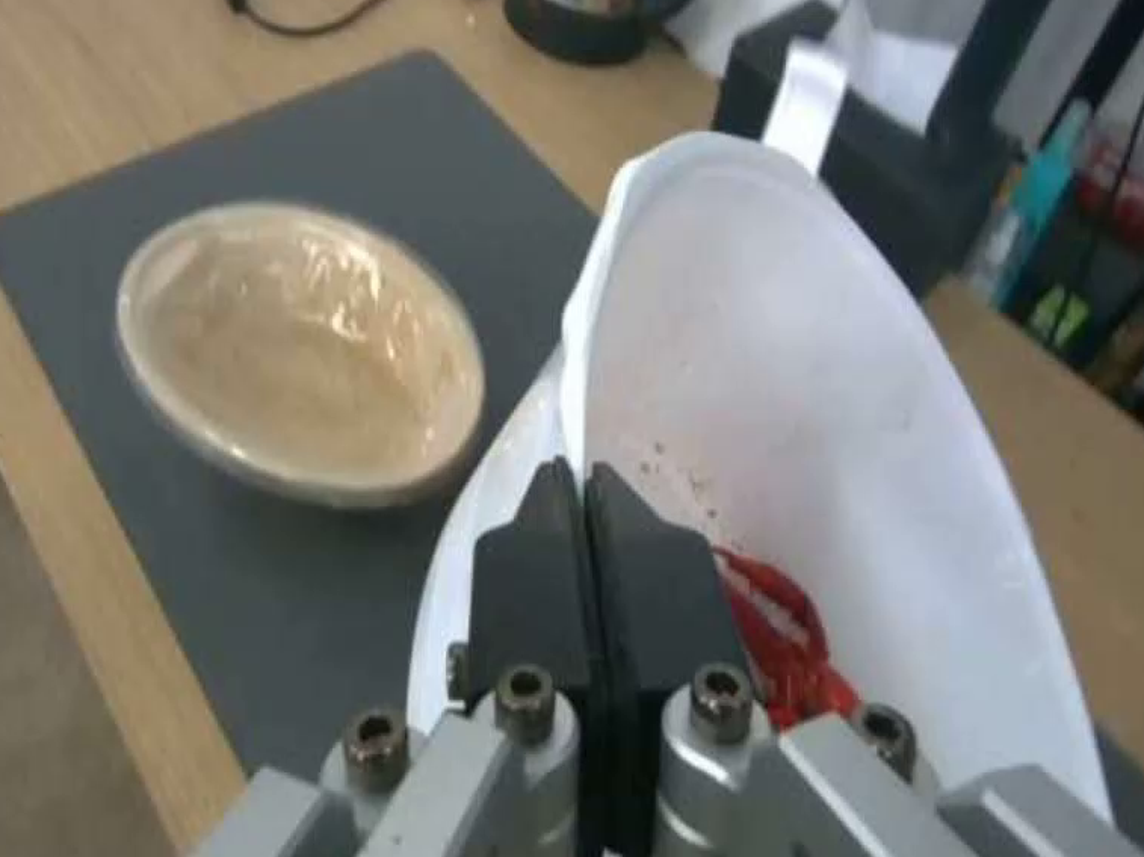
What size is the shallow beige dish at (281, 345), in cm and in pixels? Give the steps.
Real size ≈ 20.7 cm
Edge pixels: (120, 292), (480, 412)
Size in pixels = √((480 − 120)² + (412 − 292)²) = 379 px
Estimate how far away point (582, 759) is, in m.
0.096
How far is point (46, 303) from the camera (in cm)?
48.3
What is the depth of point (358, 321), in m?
0.457
